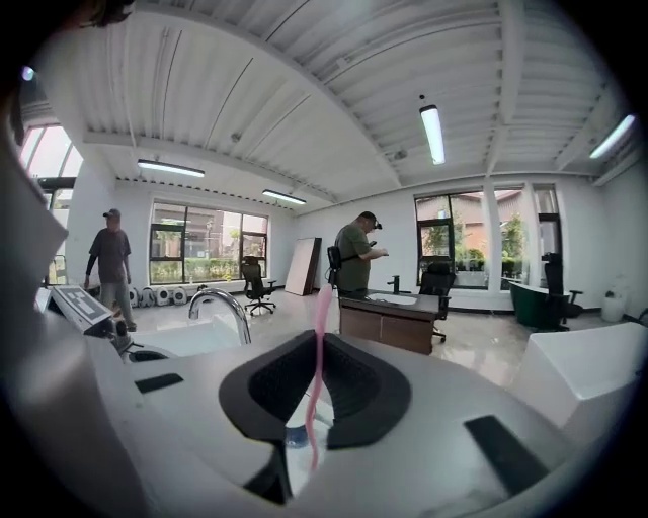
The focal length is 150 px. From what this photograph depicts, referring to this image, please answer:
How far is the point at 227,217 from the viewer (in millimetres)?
3739

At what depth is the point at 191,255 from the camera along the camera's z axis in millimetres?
3142

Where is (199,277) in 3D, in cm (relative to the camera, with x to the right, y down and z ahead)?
(-312.0, 50.4, 328.9)

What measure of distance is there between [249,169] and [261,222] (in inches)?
93.02

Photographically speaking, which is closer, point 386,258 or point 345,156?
point 345,156

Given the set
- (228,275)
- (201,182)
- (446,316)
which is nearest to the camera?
(446,316)

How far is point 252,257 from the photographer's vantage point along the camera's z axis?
2591 millimetres

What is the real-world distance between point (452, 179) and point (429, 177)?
0.506 metres

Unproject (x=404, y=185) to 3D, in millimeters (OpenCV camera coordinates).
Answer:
(1653, -1462, 2719)

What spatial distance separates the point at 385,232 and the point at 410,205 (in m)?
0.785

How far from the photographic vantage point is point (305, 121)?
146.5cm

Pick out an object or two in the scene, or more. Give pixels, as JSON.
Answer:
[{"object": "pink toothbrush", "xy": [316, 389]}]

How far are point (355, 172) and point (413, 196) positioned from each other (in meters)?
1.343

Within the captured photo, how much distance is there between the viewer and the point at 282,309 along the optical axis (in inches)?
113.30

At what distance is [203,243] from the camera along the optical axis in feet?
10.932

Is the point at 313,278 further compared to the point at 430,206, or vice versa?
the point at 313,278

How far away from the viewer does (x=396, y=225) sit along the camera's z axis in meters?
3.088

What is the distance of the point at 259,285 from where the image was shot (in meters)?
2.568
